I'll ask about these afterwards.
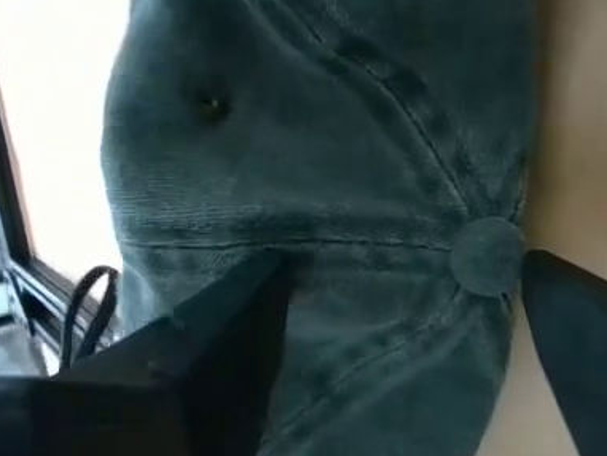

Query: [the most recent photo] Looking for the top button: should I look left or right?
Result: Right
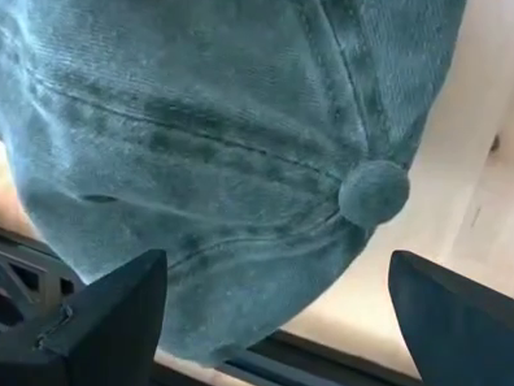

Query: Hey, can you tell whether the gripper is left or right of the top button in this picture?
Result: Left
